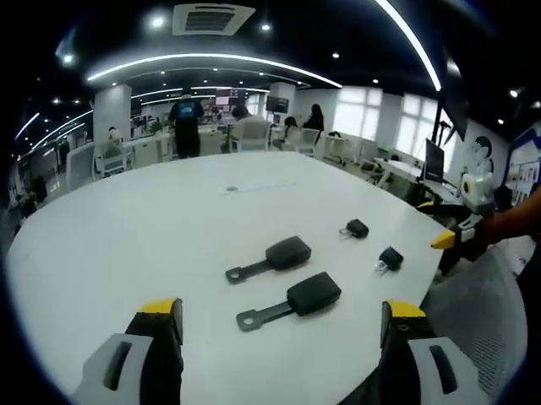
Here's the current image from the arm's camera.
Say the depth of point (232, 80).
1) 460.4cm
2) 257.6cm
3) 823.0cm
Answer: 1
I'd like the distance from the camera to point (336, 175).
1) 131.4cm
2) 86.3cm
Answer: 2
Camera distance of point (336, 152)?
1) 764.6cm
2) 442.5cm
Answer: 2
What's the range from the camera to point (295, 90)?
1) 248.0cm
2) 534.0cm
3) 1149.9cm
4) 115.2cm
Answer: 2
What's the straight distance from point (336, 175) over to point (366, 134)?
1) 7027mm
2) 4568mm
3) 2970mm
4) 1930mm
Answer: 2
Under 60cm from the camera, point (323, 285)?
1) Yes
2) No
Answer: 1
